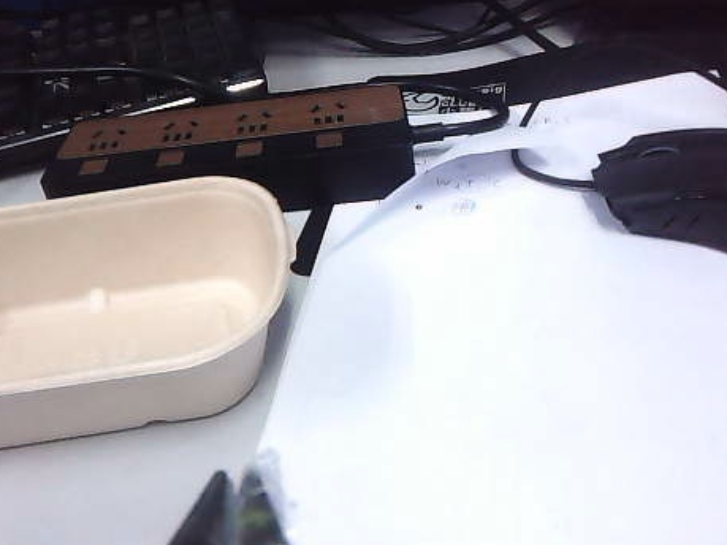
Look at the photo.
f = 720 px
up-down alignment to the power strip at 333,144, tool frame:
3.4 in down.
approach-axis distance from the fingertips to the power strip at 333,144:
10.4 in.
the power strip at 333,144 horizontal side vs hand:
Right.
